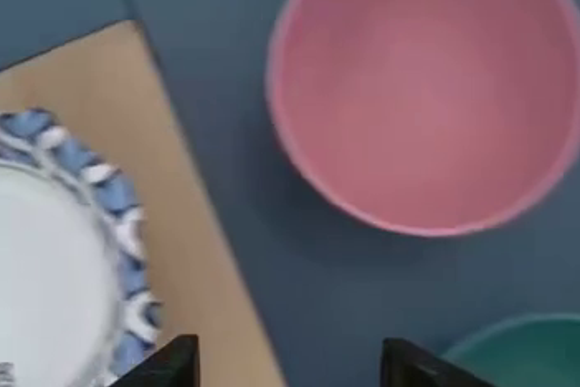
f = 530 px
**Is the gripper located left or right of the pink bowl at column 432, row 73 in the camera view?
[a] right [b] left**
[b]

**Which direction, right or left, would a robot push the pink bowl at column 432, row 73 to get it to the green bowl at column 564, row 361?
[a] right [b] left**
[a]

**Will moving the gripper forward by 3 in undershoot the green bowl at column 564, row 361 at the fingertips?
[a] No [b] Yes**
[b]

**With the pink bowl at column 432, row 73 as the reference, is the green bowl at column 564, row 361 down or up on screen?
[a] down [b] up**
[a]

